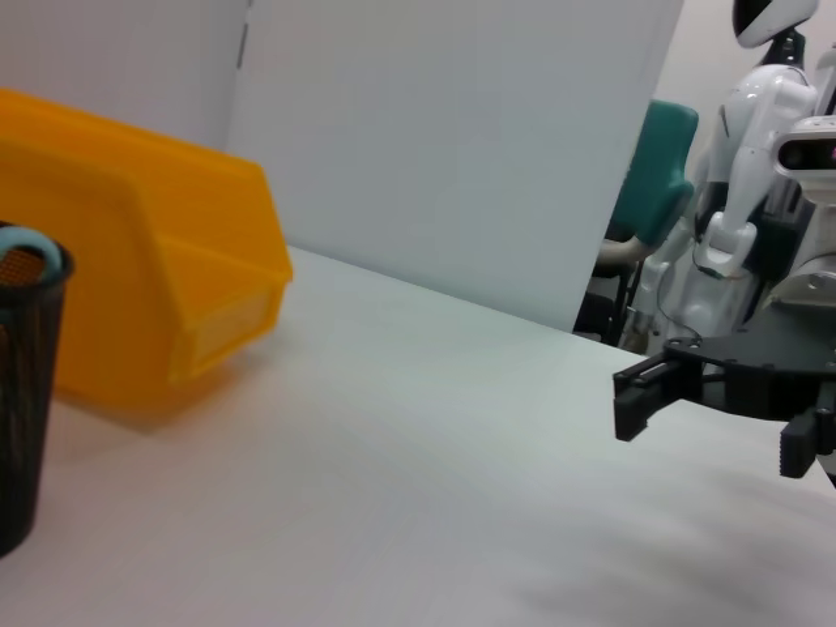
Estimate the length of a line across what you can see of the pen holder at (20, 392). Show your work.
True size ≈ 10.4 cm
Opposite edges: (35, 231), (35, 514)
Size in pixels = 514 - 231 = 283 px
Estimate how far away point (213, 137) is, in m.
0.803
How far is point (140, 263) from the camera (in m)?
0.362
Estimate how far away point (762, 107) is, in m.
1.742
